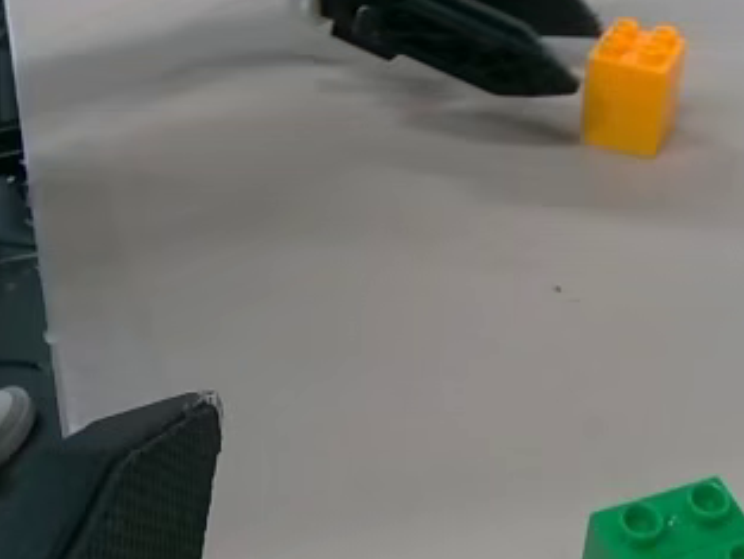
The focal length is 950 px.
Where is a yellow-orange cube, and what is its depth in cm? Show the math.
Position in the image: (633, 82)
Endpoints: (621, 150), (641, 30)
Size in pixels = sqrt((641 - 621)**2 + (150 - 30)**2) = 122 px
Actual size ~ 4.4 cm
Depth = focal length * actual size / size in pixels = 950 * 4.4 / 122 = 34.3 cm
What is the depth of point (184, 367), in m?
0.273
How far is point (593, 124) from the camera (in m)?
0.358
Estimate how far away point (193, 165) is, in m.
0.350
